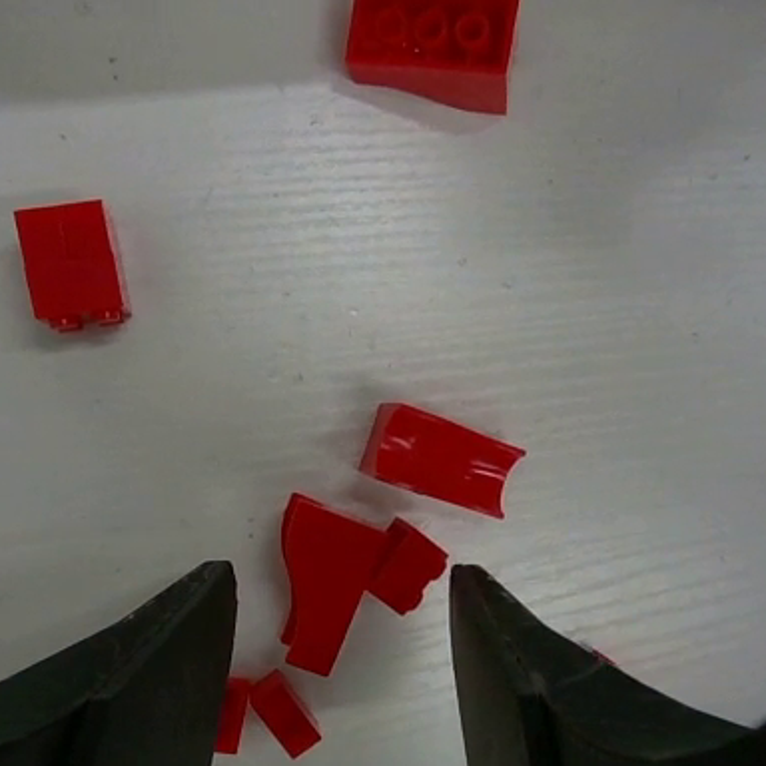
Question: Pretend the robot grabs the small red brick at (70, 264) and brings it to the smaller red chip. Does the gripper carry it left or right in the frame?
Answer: right

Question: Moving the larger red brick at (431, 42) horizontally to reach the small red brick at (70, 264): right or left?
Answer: left

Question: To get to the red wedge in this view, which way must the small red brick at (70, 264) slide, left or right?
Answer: right

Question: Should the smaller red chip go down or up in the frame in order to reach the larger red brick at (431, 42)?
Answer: up

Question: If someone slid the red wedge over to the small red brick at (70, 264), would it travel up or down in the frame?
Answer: up

